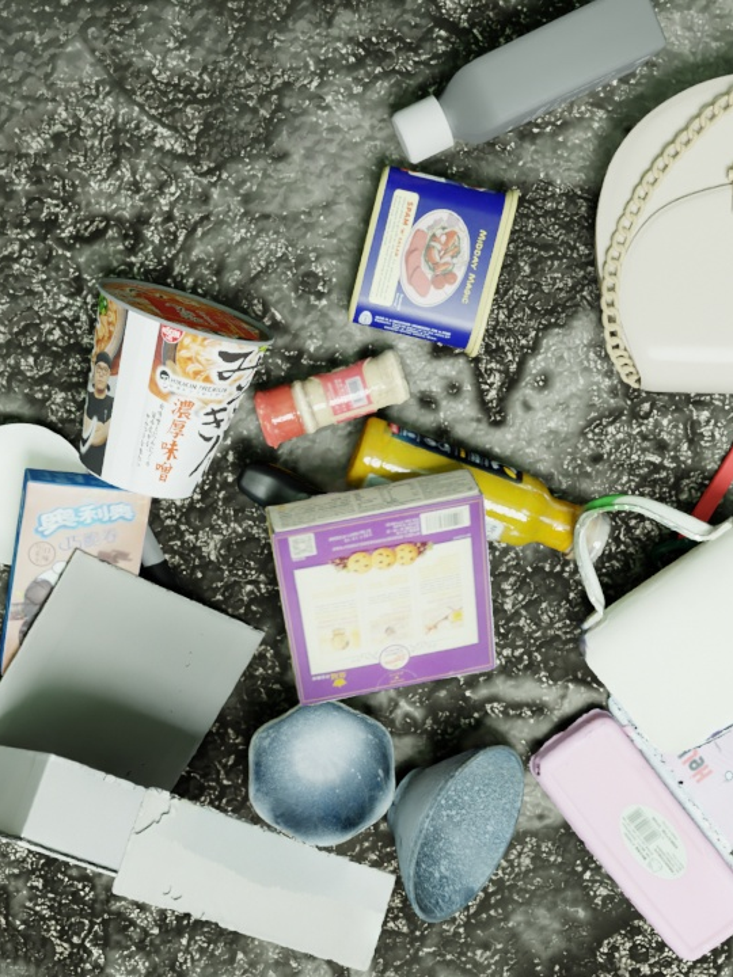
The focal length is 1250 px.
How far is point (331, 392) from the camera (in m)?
0.863
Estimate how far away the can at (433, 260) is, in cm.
86.4
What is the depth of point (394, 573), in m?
0.839
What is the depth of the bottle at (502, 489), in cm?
88.7
